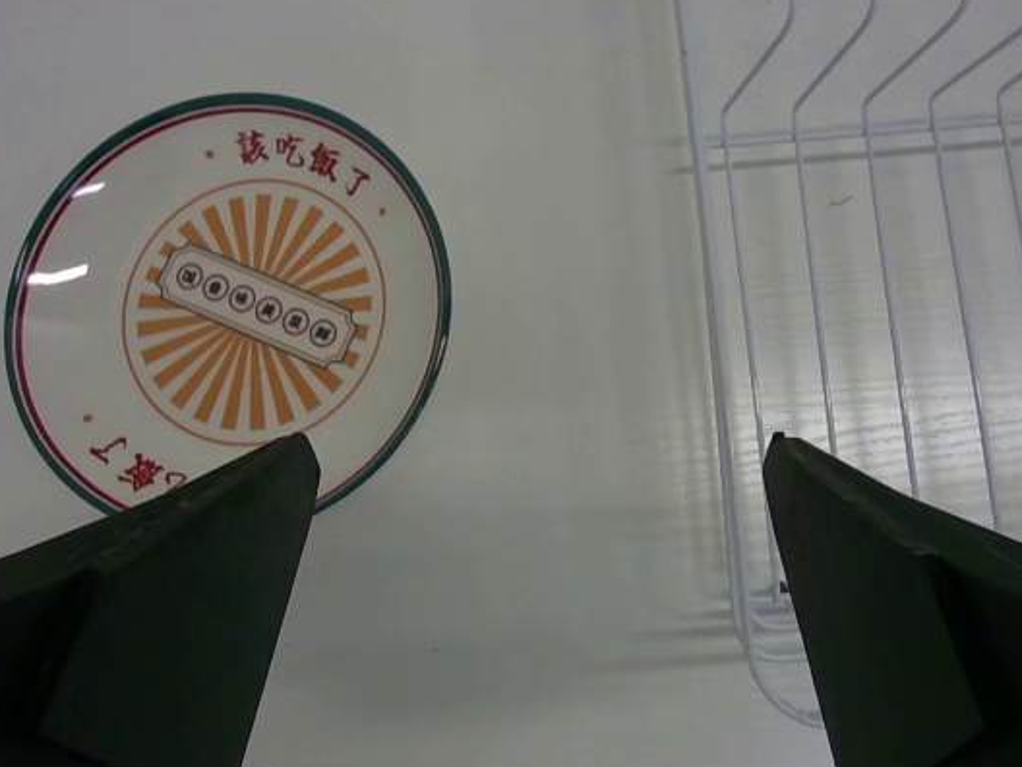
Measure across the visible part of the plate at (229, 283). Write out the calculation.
Real span ≈ 20.2 cm
Edge pixels: (9, 306), (450, 297)
Span in the image = √((450 − 9)² + (306 − 297)²) = 441 px
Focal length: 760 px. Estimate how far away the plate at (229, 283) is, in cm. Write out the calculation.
Distance = focal length × real span / span in the image = 760 × 20.2 / 441 = 34.8 cm
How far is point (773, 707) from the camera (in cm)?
31.3
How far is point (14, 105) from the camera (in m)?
0.37
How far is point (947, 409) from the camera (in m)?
0.33
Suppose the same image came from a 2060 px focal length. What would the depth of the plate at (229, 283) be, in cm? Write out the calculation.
Distance = focal length × real span / span in the image = 2060 × 20.2 / 441 = 94.4 cm
